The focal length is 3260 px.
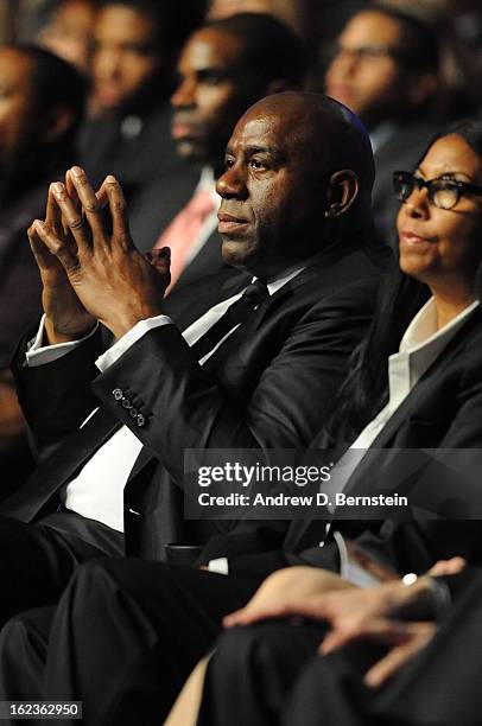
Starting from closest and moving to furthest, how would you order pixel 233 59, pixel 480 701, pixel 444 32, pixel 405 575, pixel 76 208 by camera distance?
pixel 480 701 < pixel 405 575 < pixel 76 208 < pixel 233 59 < pixel 444 32

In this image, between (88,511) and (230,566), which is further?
(88,511)

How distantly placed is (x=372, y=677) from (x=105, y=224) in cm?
236

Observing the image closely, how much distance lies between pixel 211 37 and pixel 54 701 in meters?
4.72

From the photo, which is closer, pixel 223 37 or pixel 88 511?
pixel 88 511

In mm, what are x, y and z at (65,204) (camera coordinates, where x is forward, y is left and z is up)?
(5695, 306, 277)

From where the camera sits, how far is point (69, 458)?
5934 mm

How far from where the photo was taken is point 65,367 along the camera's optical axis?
615 cm

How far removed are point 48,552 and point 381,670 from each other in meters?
2.08

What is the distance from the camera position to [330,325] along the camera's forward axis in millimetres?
5586

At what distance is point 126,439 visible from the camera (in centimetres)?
583

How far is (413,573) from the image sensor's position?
4504 mm

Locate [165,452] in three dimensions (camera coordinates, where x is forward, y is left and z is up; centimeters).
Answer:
(536, 12, -15)

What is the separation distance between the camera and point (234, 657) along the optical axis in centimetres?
366

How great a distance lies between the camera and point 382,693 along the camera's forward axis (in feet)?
10.8

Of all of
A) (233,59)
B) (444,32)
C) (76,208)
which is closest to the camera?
(76,208)

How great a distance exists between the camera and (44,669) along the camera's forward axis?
4.73 meters

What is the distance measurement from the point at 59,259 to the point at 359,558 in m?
1.54

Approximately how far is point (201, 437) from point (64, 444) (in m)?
0.77

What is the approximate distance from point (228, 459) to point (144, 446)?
0.28m

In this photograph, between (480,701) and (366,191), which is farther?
(366,191)

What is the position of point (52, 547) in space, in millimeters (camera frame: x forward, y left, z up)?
(5523, 319, -313)

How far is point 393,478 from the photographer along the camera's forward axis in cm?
479
